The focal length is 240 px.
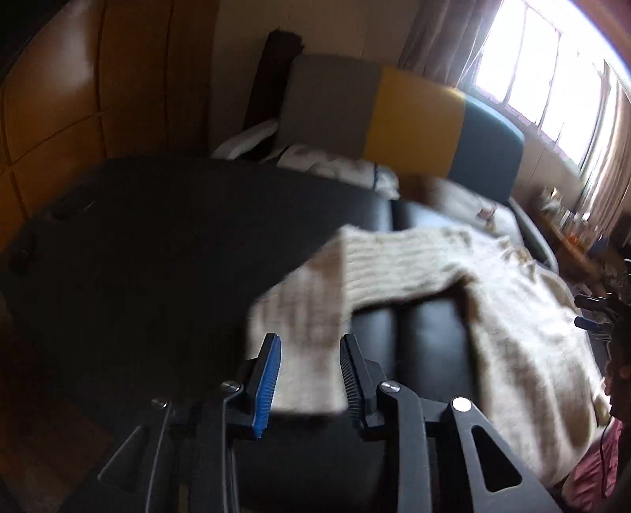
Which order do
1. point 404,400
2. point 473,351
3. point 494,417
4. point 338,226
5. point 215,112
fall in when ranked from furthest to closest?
point 215,112
point 338,226
point 473,351
point 494,417
point 404,400

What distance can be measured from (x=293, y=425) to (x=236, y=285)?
19.6 centimetres

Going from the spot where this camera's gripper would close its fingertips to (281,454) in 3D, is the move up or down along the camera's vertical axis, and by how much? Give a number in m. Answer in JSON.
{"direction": "down", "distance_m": 0.146}

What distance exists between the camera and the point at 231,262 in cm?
35.3

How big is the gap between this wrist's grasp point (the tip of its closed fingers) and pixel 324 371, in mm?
118

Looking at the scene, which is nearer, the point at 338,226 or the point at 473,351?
the point at 473,351

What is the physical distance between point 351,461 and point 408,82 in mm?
1124

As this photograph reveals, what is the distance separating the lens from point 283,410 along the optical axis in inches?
8.16

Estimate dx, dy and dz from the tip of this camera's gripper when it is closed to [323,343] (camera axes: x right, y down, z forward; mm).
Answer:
(13, 37, 114)

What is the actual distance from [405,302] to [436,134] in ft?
2.752

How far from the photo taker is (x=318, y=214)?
1.529 ft

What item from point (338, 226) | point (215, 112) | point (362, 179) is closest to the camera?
point (338, 226)

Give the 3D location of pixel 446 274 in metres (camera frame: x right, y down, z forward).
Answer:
(0.235, 0.000, 0.376)

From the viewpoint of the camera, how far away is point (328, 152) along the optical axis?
2.916 feet

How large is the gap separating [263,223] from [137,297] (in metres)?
0.252

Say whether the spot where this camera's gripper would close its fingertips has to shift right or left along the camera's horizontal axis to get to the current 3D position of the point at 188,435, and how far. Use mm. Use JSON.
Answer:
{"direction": "left", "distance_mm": 42}

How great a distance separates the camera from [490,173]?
806 mm

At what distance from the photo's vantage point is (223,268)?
13.46 inches

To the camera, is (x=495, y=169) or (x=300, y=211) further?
(x=495, y=169)

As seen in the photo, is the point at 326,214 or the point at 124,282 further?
the point at 326,214

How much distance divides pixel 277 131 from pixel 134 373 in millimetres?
971

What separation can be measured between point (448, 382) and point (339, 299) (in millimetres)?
189

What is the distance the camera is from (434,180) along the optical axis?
86.8cm

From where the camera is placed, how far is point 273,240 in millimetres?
398

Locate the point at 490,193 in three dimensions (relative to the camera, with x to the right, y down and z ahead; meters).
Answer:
(0.832, -0.376, 0.855)

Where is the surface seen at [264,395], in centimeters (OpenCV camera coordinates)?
(-1.7, 4.5, 8.1)

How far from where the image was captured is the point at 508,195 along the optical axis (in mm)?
838
